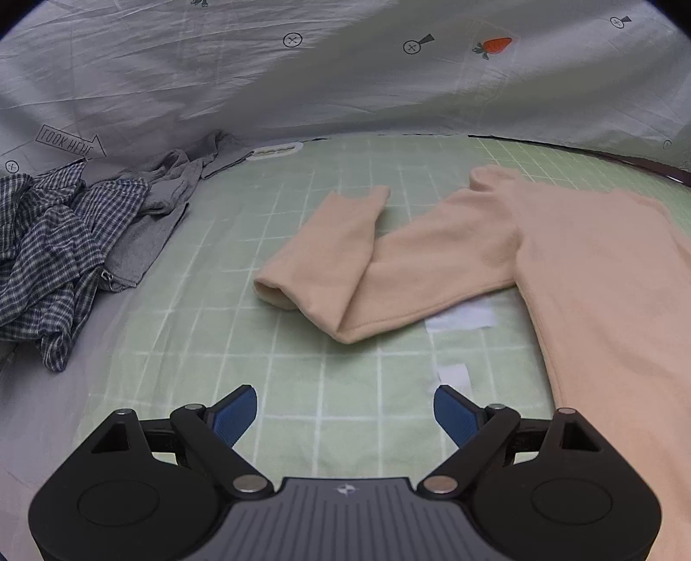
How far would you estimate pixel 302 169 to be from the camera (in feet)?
1.360

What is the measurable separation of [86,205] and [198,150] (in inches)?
9.55

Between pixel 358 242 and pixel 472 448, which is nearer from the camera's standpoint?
pixel 472 448

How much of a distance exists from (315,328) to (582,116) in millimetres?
614

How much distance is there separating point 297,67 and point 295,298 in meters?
0.410

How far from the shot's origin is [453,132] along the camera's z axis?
1.526ft

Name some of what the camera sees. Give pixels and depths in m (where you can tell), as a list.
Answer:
- bare mat [259,389]
- checked shirt [48,250]
- printed white sheet [302,65]: 0.382 m
- grey garment [151,216]: 0.368 m

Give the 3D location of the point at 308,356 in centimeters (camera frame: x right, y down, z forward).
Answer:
(-2.5, 2.9, 22.5)

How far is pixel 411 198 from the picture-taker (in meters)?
0.341

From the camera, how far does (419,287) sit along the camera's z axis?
9.44 inches

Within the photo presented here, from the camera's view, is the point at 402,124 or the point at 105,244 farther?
the point at 402,124

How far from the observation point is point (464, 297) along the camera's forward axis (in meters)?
0.234

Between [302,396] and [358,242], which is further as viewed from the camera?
[358,242]

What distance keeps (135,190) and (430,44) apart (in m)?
0.484

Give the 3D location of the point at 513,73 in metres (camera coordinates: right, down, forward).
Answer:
(0.274, -0.393, 0.357)

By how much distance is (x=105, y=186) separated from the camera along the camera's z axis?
321 millimetres

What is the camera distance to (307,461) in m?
0.177

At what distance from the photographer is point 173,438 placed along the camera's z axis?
3.24 inches
